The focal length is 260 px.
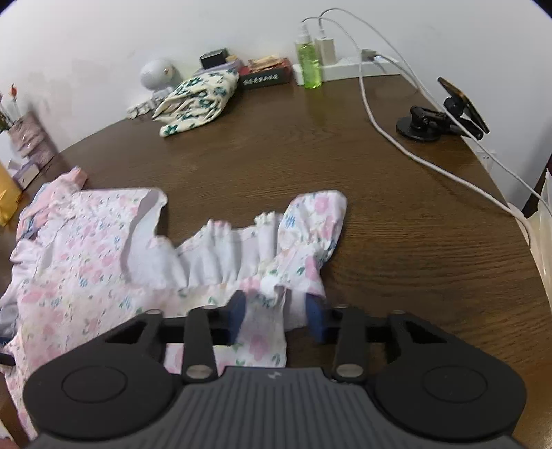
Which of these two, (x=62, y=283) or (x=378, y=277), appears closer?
(x=378, y=277)

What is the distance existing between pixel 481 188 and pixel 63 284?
485 millimetres

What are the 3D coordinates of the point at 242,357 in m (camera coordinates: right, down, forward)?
(-0.020, 0.071, 0.137)

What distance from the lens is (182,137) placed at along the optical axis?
1.286ft

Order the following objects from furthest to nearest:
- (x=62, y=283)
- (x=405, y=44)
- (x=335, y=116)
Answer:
(x=405, y=44) > (x=335, y=116) > (x=62, y=283)

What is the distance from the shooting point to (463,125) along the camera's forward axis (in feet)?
0.814

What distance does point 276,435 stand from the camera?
3.7 centimetres

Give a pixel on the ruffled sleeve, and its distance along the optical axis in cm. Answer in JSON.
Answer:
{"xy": [310, 228], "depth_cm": 18.9}

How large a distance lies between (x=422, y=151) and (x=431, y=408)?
28.3 centimetres

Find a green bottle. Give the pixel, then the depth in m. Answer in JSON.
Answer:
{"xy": [309, 63], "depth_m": 0.385}

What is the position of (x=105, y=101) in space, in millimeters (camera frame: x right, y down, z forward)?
(-534, -417, 591)

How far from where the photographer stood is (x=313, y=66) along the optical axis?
0.389m

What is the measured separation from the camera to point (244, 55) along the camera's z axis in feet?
1.640

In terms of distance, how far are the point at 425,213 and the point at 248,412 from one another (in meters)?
0.212

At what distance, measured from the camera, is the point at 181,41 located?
46.8cm

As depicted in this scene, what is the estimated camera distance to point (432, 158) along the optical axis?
0.239m

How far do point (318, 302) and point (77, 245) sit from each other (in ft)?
1.092

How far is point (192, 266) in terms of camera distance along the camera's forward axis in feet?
0.661

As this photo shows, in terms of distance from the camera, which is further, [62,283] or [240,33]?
[240,33]

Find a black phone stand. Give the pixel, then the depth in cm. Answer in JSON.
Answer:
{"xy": [434, 121], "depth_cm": 24.8}
